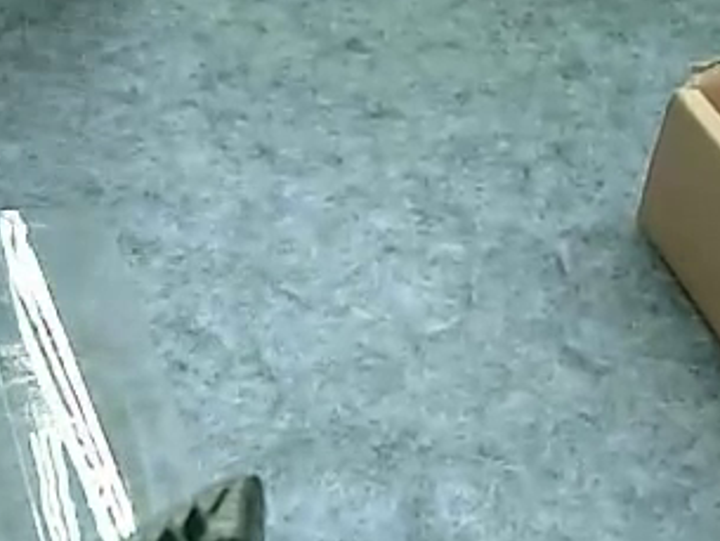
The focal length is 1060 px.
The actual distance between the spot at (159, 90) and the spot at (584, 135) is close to 4.3 inches.
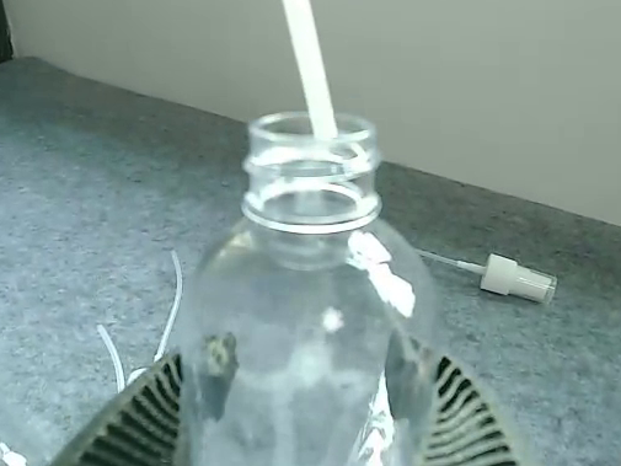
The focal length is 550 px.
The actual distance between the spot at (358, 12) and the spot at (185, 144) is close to 7.6 inches.
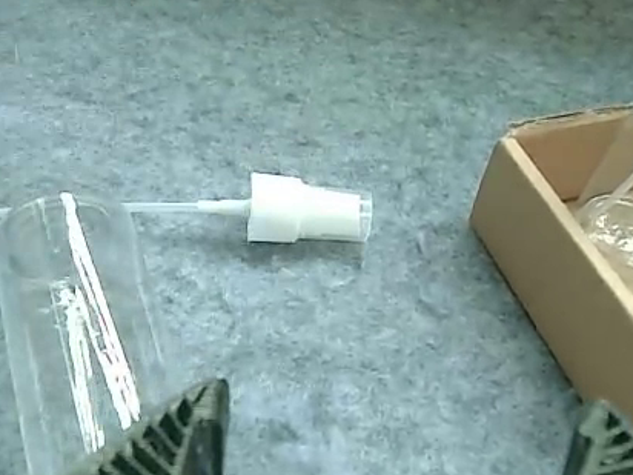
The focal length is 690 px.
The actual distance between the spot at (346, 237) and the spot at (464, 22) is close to 6.2 inches.
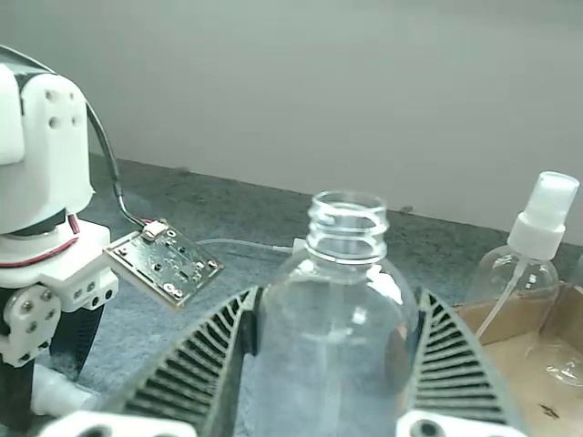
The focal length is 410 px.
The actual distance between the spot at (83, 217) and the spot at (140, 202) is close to 2.2 inches.
